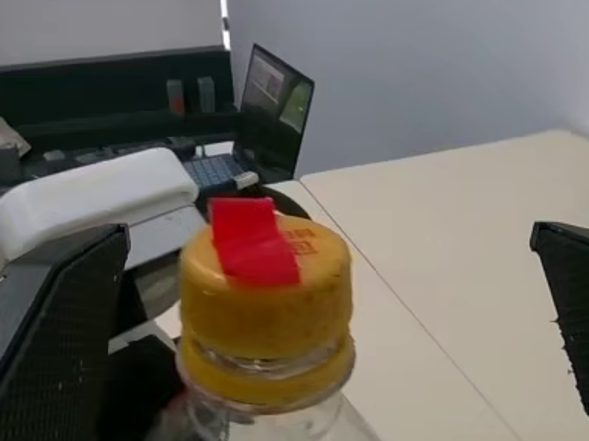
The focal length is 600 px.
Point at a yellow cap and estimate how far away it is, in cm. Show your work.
Position in the image: (239, 321)
Endpoints: (181, 310), (350, 310)
Apparent size = 350 - 181 = 169 px
Real size ≈ 2.7 cm
Depth = focal length · real size / apparent size = 600 · 2.7 / 169 = 9.6 cm
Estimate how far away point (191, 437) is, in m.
0.107
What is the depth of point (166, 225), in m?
0.116
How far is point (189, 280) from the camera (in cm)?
9.6
